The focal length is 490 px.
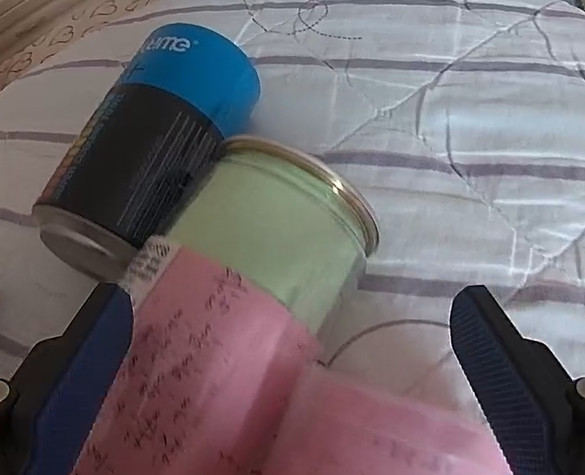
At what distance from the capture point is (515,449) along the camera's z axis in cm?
8.1

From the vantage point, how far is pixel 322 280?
0.485ft

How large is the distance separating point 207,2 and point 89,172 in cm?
21.8

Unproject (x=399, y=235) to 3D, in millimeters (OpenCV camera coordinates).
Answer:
(43, 0, 197)

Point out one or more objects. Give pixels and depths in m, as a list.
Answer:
- green-and-pink tin (266, 247): 0.139 m
- blue lid (202, 77): 0.199 m

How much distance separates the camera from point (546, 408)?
0.244 feet

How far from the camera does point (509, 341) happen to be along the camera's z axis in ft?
0.31

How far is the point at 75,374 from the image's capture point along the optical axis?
86 millimetres

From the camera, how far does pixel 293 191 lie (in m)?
0.15

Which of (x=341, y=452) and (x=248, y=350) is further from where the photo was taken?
(x=248, y=350)

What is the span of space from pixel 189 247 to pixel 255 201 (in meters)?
0.02

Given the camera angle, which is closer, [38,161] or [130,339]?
[130,339]

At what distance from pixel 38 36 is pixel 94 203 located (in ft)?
6.15

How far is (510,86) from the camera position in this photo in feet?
0.74

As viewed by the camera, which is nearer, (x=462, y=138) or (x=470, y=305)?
(x=470, y=305)

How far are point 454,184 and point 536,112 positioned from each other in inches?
2.39

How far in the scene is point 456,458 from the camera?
0.320ft

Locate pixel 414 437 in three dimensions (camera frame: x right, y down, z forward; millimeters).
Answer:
(27, 46, 103)
